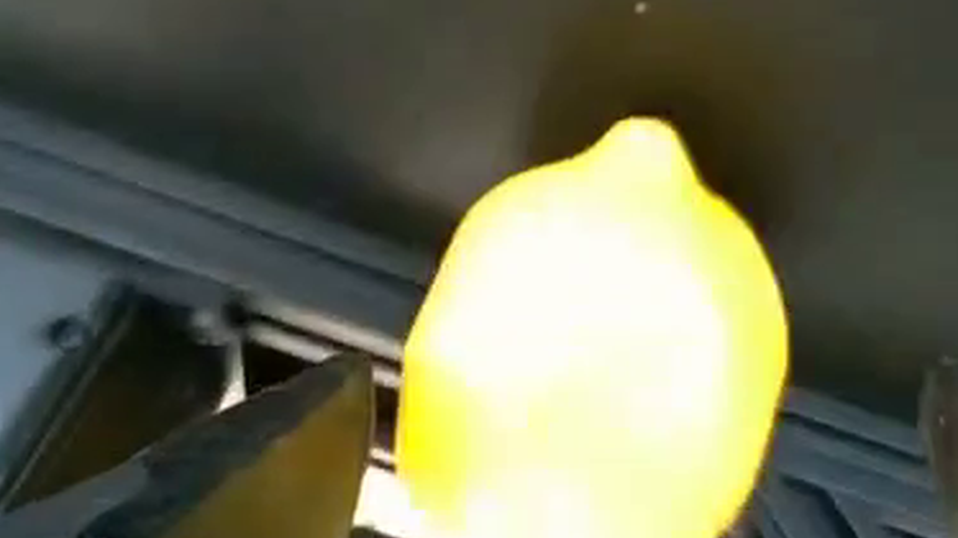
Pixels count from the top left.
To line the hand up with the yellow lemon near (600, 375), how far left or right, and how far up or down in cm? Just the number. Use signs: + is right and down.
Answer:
[-0.5, -0.4]
